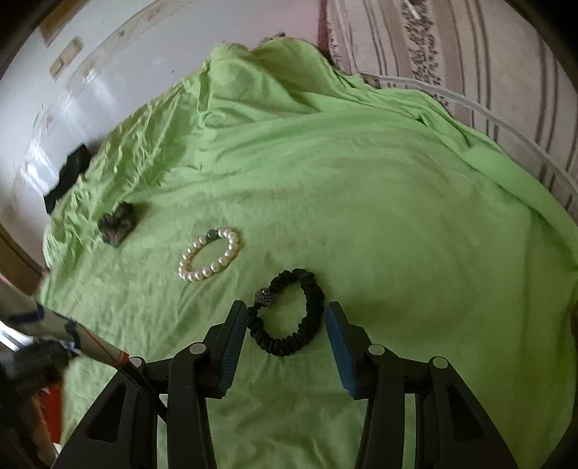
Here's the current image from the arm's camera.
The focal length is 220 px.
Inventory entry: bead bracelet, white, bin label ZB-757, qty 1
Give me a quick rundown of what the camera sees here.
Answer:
A wrinkled light green cloth is spread out with a few small accessories on it, including a black beaded-looking loop and a ring of white pearl-like beads. Black gripper fingers reach in from the bottom edge. Striped, patterned fabric is visible at the top right.
How far away does the black scrunchie @ (x=310, y=306) sit from the point where this was shot? Measure in cm. A rough figure will do. Answer in JSON.
Answer:
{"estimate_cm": 13}
Farther one, point (x=152, y=240) or the green bedsheet @ (x=361, y=180)? Answer in JSON.
Answer:
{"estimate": "point (x=152, y=240)"}
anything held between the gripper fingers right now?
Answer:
No, nothing gripped
Please verify whether the lens is less than 80 centimetres from the dark hair accessory @ (x=117, y=224). Answer in JSON.
Answer:
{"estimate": true}
Ranking point (x=154, y=340) and point (x=402, y=245) by distance from the camera, which comes out farther? Answer in JSON.
Answer:
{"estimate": "point (x=154, y=340)"}
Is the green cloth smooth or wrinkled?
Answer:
Wrinkled
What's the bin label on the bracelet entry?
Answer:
The bin label is ZB-757.
